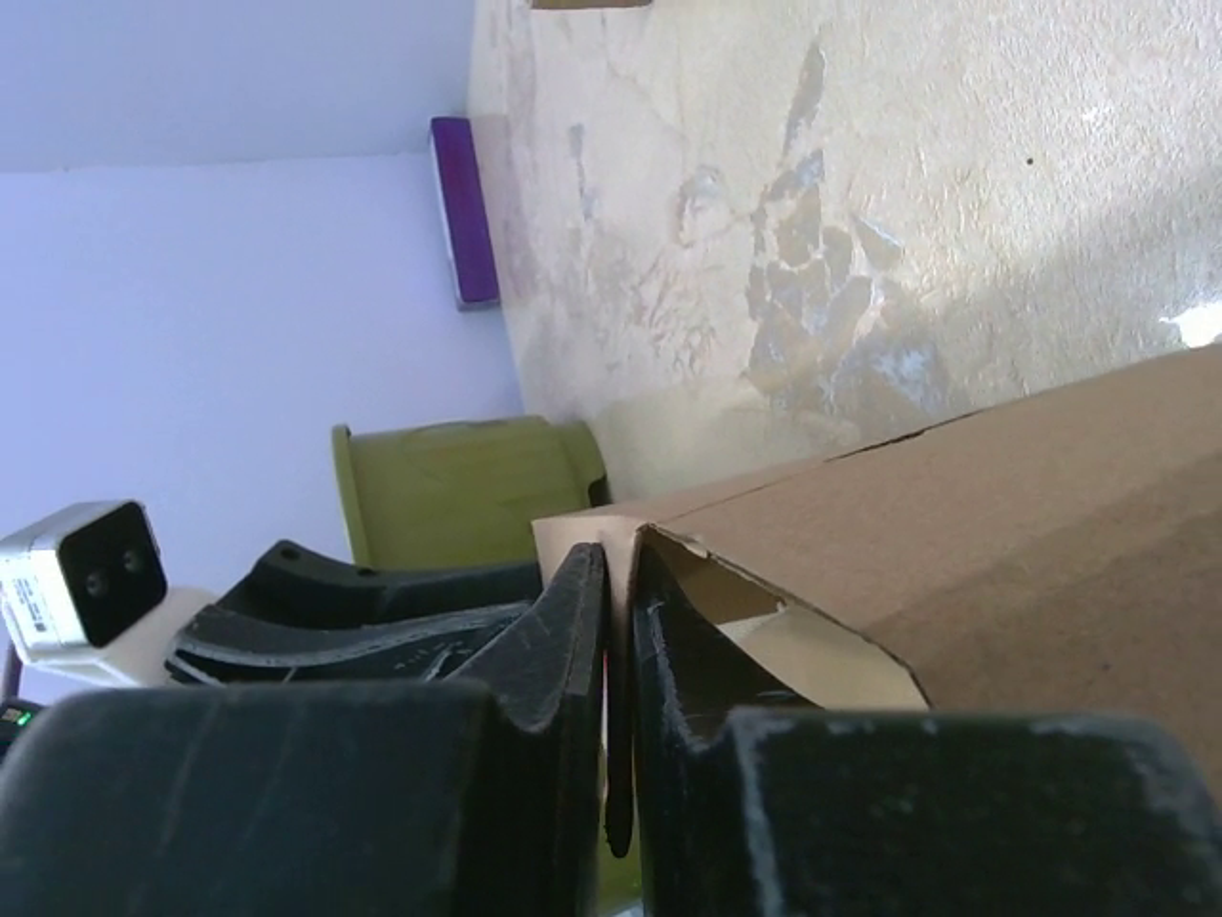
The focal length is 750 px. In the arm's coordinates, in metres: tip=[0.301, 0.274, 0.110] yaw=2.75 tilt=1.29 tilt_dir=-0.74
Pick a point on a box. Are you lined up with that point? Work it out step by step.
Box: pixel (1016, 554)
Where the gripper would land if lowered vertically: (1014, 484)
Offset right in the image ≈ 0.055 m
Offset up in the image ≈ 0.034 m (measured parallel to the ground, though from here the point appears below the landing spot)
Image right, in the arm's axes = (cos(yaw), sin(yaw)) = (cos(2.75), sin(2.75)) = (-0.924, 0.382)
Image up, in the arm's axes = (-sin(yaw), cos(yaw)) = (-0.382, -0.924)
Move = offset right · image right + offset up · image up = 0.055 · (-0.924, 0.382) + 0.034 · (-0.382, -0.924) = (-0.064, -0.010) m
New position = tip + move = (0.301, 0.274) + (-0.064, -0.010) = (0.237, 0.264) m
Length of the move = √((-0.064)² + (-0.010)²) = 0.065 m
Lined up (within 0.02 m)? 0.065 ≥ 0.02, so no
